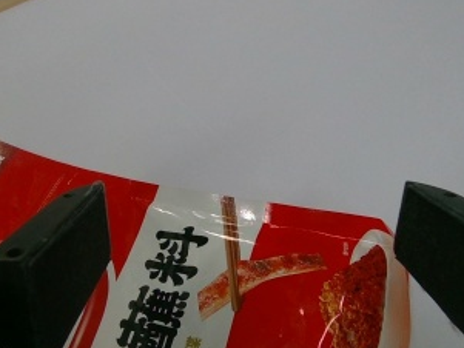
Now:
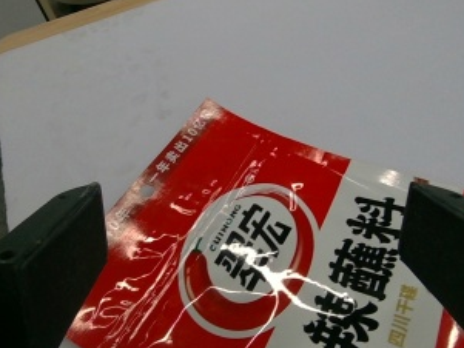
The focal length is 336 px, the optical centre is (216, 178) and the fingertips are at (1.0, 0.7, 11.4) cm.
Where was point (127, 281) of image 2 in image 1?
out of view
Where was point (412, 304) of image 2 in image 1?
out of view
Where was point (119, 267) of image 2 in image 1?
out of view
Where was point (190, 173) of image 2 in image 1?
out of view
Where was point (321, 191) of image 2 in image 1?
[124, 231]
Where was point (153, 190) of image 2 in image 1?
out of view
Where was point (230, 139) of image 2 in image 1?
[23, 185]
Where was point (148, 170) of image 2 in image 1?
out of view
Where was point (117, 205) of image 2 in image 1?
out of view
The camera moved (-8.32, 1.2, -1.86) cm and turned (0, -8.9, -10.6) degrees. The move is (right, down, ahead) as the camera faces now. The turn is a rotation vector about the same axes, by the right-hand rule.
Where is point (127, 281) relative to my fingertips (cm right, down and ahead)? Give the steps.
In image 1: out of view, so can't triangulate
Depth: about 16.6 cm
Right of the camera = (x - centre x) * depth / focal length = (127 - 216) * 16.6 / 336 = -4.4 cm
Down from the camera = (y - centre y) * depth / focal length = (281 - 178) * 16.6 / 336 = 5.1 cm
Offset = (right, down, depth) - fingertips = (-4.4, 5.1, 16.6) - (1.0, 0.7, 11.4) = (-5.4, 4.4, 5.2) cm
Between the fingers? no
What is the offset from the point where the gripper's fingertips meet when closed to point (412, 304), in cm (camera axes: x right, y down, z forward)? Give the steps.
In image 1: out of view, so can't triangulate
Depth: about 14.2 cm
Right of the camera = (x - centre x) * depth / focal length = (412 - 216) * 14.2 / 336 = 8.3 cm
Down from the camera = (y - centre y) * depth / focal length = (304 - 178) * 14.2 / 336 = 5.3 cm
Offset = (right, down, depth) - fingertips = (8.3, 5.3, 14.2) - (1.0, 0.7, 11.4) = (7.3, 4.6, 2.8) cm
Between the fingers? no
